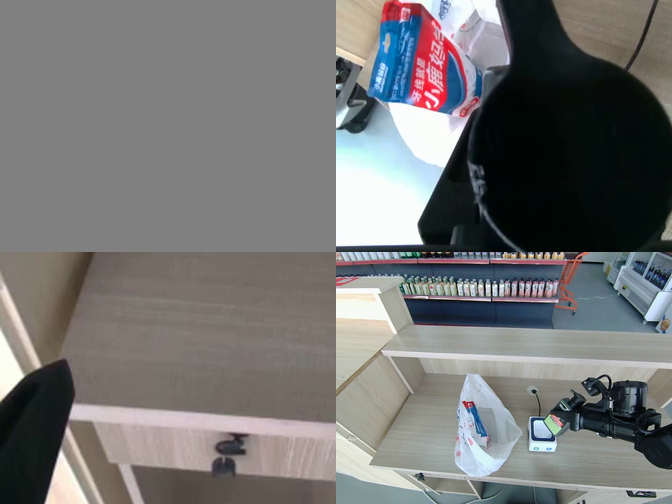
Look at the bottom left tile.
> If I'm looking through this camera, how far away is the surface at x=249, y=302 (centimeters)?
57.3 cm.
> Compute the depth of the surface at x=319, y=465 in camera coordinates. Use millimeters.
582 mm.
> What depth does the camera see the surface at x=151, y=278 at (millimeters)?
603 mm.
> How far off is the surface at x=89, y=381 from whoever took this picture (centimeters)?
52.8 cm.
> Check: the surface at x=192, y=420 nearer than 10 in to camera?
No.
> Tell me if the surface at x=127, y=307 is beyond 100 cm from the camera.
No.
